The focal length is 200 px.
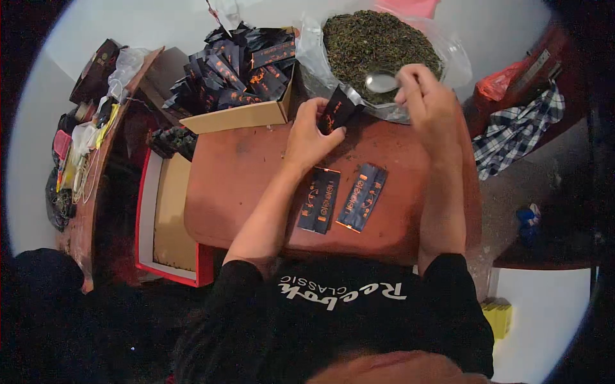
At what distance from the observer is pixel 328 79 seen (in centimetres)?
33.9

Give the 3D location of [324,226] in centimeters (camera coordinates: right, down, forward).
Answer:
(3.0, 6.8, 37.1)

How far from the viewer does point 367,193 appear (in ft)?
1.237

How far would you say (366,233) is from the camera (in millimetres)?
376

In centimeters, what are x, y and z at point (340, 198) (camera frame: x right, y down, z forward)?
(6.5, 1.5, 39.3)

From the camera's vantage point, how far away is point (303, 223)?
1.228 ft

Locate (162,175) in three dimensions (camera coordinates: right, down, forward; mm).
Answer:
(-611, -65, 660)

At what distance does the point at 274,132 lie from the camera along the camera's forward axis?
0.444m

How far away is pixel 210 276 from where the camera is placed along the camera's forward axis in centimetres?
44.2

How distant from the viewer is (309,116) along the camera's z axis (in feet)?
1.057

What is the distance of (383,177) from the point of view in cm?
38.3

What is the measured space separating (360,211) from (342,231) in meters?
0.053

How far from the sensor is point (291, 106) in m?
0.446
